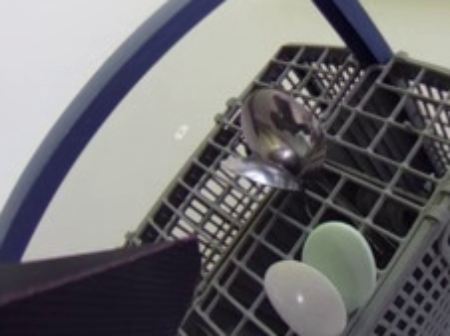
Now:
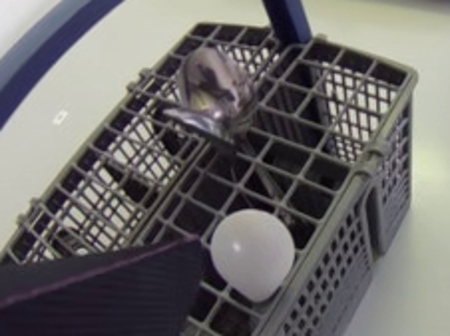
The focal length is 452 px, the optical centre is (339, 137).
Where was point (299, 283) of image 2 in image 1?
[363, 328]
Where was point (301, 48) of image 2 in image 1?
[381, 69]
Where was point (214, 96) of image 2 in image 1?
[287, 132]
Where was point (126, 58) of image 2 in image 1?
[244, 69]
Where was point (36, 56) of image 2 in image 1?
[70, 138]
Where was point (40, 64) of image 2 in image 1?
[75, 144]
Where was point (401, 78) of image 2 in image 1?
out of view
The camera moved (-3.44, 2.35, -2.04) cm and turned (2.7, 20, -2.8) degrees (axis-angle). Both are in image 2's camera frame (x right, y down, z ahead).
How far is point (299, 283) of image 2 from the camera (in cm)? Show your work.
Same point in image 1: (363, 328)
Lens distortion: too large to triangulate
Depth by eye ≈ 16.5 cm
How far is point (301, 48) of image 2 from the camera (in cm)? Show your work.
Same point in image 1: (381, 69)
Lens distortion: small
Corrected for the turn = (381, 69) rotated by (-2.7, -20, 2.8) degrees = (224, 87)
Parallax in x = 224 - 301 = -77 px
Pixels from centre = 224 - 339 = -115 px
Depth = (focal length × move right - pixels from centre × move ahead) / parallax = (452 × (-3.44) - (-115) × (-2.04)) / (-77) = (-1554.88 - 234.6) / (-77) = -1789.48 / (-77) = 23.2 cm
